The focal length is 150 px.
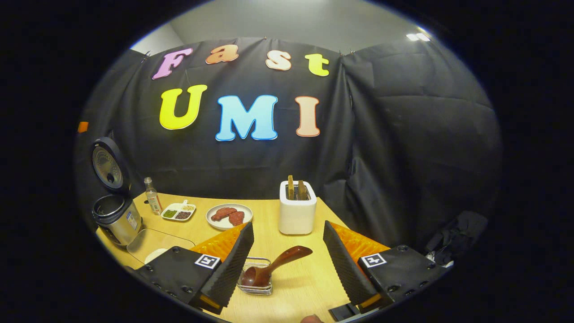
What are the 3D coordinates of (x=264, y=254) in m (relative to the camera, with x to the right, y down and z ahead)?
(-0.073, 0.317, 0.361)

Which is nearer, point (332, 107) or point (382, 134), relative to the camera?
point (382, 134)

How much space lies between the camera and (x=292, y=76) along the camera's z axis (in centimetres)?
84.1

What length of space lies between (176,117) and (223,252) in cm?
93.5

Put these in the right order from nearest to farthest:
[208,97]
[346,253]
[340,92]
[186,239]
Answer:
1. [346,253]
2. [186,239]
3. [208,97]
4. [340,92]

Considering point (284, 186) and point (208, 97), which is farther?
point (208, 97)

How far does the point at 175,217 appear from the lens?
45.1 cm

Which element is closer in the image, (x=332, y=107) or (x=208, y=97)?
(x=208, y=97)

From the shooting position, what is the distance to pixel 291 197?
0.462 metres

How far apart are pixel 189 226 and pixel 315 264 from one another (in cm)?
49.9

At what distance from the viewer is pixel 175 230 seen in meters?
0.381

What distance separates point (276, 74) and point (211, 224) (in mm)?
1048

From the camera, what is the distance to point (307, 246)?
40.6cm

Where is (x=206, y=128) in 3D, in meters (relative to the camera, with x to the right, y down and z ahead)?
(-0.492, -0.239, 0.742)

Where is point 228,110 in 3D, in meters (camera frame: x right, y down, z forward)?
(-0.361, -0.360, 0.759)

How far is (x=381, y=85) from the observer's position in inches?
25.16

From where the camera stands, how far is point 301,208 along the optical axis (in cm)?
44.3

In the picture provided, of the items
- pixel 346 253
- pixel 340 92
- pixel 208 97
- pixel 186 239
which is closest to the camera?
pixel 346 253

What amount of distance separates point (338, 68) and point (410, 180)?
1.062 m

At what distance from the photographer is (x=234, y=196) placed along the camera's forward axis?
869 mm

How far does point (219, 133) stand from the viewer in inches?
30.38

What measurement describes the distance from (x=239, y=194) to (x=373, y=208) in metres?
0.858

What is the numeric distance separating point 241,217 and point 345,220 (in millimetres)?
726
